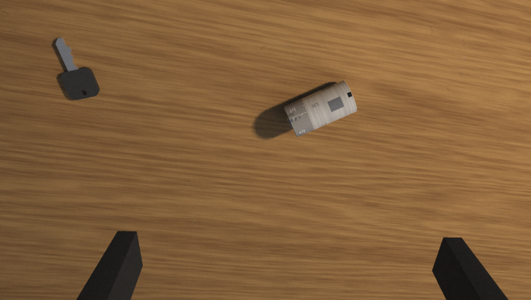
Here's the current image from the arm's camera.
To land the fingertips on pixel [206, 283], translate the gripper 6.7 cm to the left, 23.6 cm down and 19.5 cm forward.
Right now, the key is 22.8 cm from the gripper tips.
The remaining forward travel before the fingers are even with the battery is 18.0 cm.
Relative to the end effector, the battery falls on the right.
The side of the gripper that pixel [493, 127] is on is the right.
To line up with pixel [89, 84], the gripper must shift left.
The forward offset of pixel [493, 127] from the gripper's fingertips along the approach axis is 22.3 cm.
